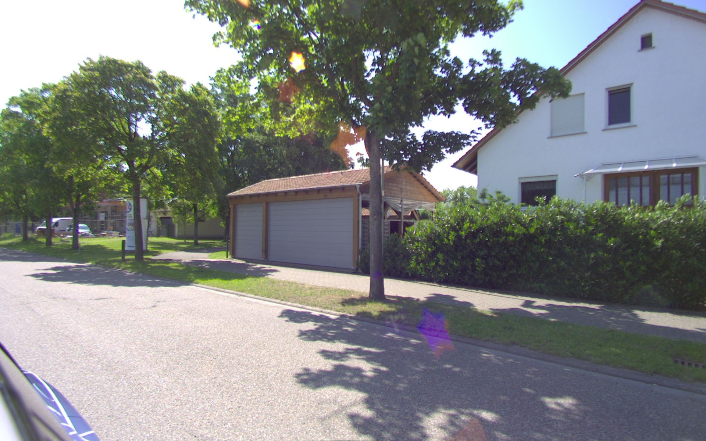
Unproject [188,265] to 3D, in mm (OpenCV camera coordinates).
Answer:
(-7035, 1991, 16196)

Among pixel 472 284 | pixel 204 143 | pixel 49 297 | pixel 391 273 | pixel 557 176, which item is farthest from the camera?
pixel 204 143

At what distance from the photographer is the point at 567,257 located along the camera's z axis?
28.4 feet

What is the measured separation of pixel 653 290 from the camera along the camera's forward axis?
7438 millimetres

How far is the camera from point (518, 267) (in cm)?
922

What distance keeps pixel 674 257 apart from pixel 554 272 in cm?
217

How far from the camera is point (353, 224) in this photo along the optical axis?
13335 millimetres

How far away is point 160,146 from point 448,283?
12.4 meters

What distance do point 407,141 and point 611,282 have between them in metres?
5.29

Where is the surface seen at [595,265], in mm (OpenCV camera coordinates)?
(5490, 1009, 8134)

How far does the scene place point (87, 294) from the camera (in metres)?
8.40

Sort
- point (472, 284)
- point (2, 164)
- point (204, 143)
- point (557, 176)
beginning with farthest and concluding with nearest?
1. point (2, 164)
2. point (204, 143)
3. point (557, 176)
4. point (472, 284)

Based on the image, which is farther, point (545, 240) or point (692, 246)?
point (545, 240)

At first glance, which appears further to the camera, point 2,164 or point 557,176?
point 2,164

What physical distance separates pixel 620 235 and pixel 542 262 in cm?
164

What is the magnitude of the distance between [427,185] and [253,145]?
20394 millimetres

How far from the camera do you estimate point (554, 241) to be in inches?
344

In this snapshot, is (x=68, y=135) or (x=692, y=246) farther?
(x=68, y=135)

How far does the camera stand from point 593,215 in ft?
27.4

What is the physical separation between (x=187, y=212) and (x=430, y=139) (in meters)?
35.3

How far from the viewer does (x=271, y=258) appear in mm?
16638

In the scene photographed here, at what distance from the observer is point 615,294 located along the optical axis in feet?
25.8

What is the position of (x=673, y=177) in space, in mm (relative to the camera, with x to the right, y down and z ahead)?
(11327, -1423, 12738)
